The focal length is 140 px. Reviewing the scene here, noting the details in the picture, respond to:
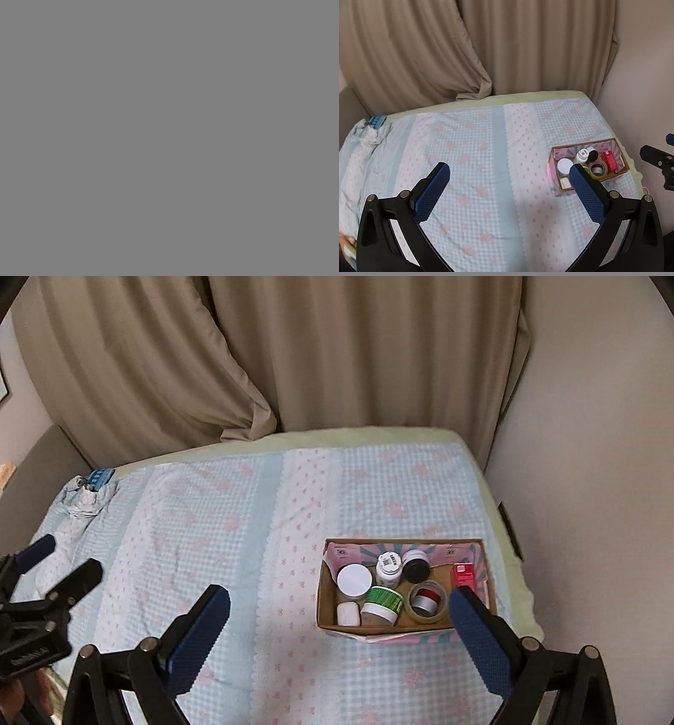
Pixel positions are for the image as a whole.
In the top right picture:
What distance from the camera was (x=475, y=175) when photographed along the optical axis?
56.6cm

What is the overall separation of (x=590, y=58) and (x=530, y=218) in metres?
0.974

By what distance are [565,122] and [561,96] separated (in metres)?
0.240

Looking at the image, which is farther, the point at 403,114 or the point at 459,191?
the point at 403,114

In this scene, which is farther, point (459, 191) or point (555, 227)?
point (459, 191)

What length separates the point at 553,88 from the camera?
974 millimetres

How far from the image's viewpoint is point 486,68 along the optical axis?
797mm

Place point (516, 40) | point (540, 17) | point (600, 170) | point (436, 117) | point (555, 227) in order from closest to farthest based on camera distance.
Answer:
point (555, 227), point (600, 170), point (540, 17), point (516, 40), point (436, 117)

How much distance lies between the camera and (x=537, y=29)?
606 mm

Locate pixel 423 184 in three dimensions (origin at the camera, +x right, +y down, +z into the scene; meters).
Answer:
(-0.055, 0.033, 0.078)

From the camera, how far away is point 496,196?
19.98 inches

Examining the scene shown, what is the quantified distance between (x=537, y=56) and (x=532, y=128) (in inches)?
17.60

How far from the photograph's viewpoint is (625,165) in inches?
16.20

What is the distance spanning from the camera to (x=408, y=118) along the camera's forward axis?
2.700ft

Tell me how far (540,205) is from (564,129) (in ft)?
1.308

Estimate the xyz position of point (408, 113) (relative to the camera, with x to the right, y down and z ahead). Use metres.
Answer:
(-0.734, -0.152, 0.861)

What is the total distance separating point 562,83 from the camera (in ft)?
3.099

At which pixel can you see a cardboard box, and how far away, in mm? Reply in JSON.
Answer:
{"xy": [623, 158], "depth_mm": 424}
